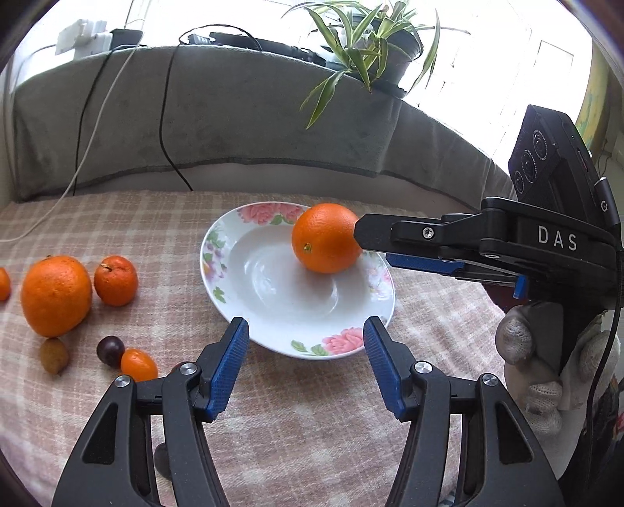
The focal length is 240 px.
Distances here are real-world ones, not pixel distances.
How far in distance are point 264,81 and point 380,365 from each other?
0.326 meters

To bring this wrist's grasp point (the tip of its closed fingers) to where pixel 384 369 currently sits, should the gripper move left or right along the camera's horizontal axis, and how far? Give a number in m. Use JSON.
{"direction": "right", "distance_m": 0.031}

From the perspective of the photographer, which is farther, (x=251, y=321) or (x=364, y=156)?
(x=364, y=156)

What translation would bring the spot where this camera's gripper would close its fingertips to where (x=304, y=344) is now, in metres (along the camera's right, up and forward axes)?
(-0.002, -0.026, 0.035)

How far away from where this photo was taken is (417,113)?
13.13 inches

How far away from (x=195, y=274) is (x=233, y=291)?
49 mm

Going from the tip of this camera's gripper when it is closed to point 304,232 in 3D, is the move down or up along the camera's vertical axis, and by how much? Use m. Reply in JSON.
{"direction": "up", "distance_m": 0.057}

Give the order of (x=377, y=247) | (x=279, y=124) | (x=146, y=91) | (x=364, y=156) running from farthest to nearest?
(x=364, y=156)
(x=279, y=124)
(x=146, y=91)
(x=377, y=247)

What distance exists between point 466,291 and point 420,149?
0.274 m

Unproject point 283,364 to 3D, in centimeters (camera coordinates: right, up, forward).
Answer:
(-1.9, -8.0, 17.1)

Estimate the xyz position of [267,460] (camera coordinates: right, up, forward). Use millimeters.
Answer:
(-26, -131, 114)

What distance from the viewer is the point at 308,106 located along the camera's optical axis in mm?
288

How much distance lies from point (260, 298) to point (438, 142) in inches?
17.53

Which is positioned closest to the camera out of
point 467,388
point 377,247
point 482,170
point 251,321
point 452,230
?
point 467,388

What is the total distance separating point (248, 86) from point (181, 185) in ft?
0.550

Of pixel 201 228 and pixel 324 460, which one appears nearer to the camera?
pixel 324 460

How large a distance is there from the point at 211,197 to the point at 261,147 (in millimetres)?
104

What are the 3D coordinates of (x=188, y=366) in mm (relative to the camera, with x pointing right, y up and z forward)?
(-44, -39, 74)

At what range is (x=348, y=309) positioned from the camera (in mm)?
214

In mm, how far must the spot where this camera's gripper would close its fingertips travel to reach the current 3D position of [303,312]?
77

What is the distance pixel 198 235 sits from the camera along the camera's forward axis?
238 mm

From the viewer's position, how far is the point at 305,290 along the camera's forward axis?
0.225 meters

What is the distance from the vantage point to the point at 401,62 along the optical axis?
0.844 ft

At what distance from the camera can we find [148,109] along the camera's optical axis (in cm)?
21.1

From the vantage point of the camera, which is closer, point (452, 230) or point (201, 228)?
point (452, 230)

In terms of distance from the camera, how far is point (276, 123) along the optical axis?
0.294m

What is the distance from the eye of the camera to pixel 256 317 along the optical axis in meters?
0.179
